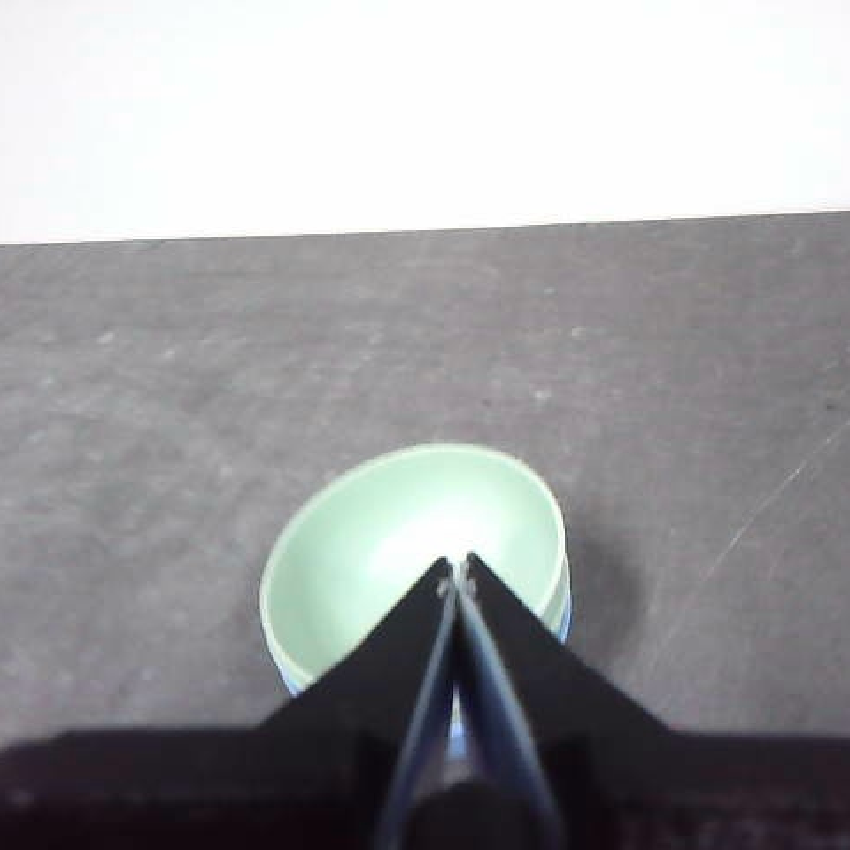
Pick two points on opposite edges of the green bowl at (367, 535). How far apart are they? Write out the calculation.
Physical size ≈ 13.3 cm
Opposite edges: (260, 588), (563, 526)
Size in pixels = sqrt((563 - 260)^2 + (588 - 526)^2) = 309 px
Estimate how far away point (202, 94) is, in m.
0.771
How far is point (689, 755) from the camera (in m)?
0.056
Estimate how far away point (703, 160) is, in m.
0.714
